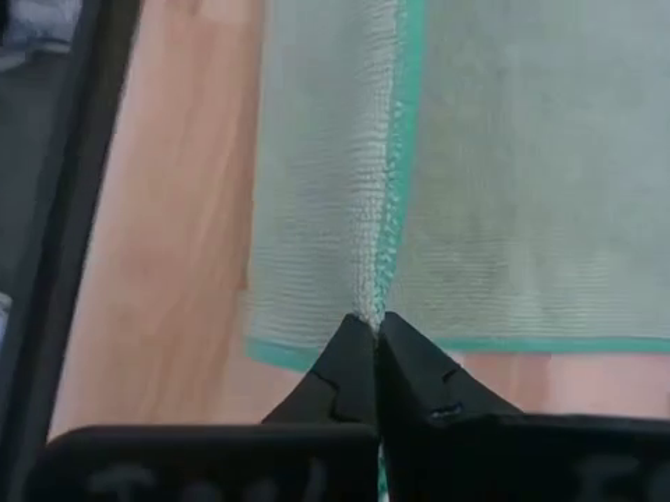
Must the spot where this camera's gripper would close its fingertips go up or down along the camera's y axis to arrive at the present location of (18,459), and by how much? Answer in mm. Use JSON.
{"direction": "down", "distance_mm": 49}

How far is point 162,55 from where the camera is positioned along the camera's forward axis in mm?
169

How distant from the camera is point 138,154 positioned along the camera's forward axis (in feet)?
0.54

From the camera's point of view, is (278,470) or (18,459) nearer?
(278,470)

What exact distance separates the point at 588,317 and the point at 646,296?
0.03 metres

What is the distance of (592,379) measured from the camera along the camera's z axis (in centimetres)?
18.3

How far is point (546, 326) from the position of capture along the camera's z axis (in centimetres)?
18.2

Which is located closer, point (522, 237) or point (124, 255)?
point (124, 255)

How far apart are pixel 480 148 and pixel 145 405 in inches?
6.31

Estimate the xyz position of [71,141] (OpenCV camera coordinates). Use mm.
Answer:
(-95, -40, 160)

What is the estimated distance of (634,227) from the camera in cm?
19.3

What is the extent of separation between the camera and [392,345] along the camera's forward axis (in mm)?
86

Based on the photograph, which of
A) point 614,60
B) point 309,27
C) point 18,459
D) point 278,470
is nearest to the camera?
point 278,470

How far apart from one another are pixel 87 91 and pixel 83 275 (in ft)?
0.22

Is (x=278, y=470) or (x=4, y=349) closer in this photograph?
(x=278, y=470)

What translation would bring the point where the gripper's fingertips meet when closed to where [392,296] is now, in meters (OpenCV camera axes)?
(0.015, -0.002, 0.064)

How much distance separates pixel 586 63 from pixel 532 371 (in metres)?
0.13

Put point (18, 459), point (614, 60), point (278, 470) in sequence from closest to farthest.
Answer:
point (278, 470) < point (18, 459) < point (614, 60)

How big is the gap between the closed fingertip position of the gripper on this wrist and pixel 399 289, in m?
0.07

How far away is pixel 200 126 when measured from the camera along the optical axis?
16.9 centimetres

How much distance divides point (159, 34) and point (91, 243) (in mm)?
83

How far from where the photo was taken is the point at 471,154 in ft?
0.61

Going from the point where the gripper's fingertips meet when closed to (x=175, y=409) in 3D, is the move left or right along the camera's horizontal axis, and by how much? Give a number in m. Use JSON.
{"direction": "left", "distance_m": 0.063}

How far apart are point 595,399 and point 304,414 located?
0.17 metres

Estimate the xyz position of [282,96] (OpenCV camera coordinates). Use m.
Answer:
(-0.020, -0.058, 0.171)

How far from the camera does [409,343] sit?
0.09 m

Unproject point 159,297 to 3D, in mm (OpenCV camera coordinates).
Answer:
(-62, 17, 160)
